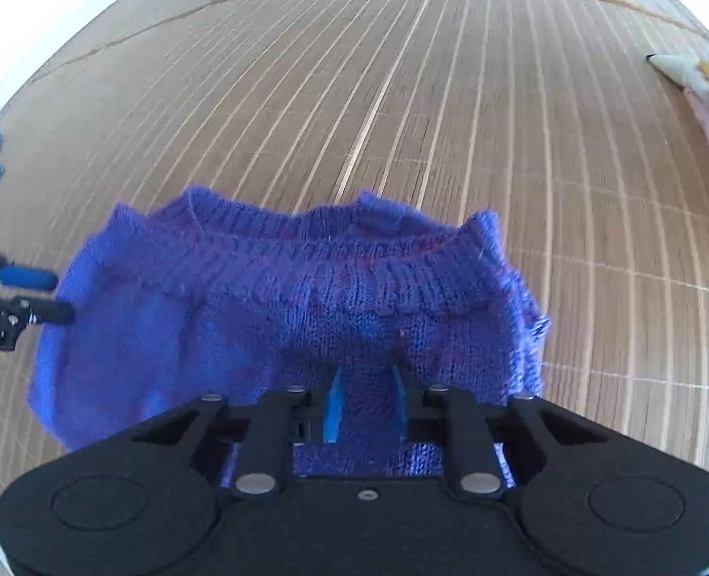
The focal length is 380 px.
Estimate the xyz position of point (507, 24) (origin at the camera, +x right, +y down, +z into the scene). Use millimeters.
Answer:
(181, -316, 355)

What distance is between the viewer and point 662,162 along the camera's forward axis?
22.8 centimetres

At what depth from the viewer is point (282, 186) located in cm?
28.4

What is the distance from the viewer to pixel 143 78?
1.549 feet

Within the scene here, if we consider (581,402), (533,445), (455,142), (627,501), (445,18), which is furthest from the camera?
(445,18)

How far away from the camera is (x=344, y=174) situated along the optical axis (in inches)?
10.92

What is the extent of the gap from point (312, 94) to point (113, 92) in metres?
0.410

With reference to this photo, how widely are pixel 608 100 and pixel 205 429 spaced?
1.282 feet

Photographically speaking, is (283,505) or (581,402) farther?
(581,402)

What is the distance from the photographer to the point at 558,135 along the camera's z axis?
0.853ft

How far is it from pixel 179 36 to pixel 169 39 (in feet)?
0.092

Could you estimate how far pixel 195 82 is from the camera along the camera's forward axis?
412 millimetres

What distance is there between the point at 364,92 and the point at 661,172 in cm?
27.1

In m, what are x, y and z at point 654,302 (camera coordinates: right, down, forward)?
(0.186, 0.010, 0.186)

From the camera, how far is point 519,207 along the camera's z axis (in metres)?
0.236

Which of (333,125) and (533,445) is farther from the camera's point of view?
(333,125)

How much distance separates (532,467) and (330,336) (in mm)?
103

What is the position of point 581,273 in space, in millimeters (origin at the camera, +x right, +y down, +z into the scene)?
(139, -9, 207)

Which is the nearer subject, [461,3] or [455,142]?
[455,142]

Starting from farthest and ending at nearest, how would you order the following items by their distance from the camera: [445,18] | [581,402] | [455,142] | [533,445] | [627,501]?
1. [445,18]
2. [455,142]
3. [581,402]
4. [533,445]
5. [627,501]

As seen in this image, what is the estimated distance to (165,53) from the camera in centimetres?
50.3

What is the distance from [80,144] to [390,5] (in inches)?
18.99

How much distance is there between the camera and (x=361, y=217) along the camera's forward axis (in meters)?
0.198
